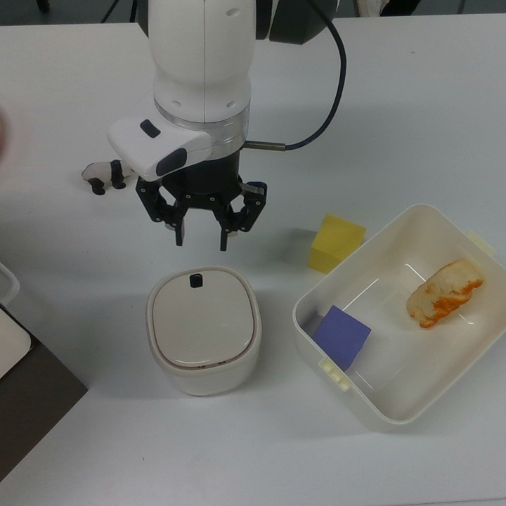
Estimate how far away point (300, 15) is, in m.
0.556
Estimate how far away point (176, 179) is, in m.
0.619
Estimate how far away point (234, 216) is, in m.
0.711
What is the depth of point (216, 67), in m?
0.493
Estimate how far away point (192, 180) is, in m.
0.610
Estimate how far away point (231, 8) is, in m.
0.462
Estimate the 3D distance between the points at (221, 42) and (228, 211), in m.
0.245
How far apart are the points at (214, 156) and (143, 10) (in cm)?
13.7
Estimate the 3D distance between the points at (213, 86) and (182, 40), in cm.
4.8
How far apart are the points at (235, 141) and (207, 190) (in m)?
0.068
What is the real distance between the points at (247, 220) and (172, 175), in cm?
10.9
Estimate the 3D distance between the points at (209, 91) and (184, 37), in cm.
5.5
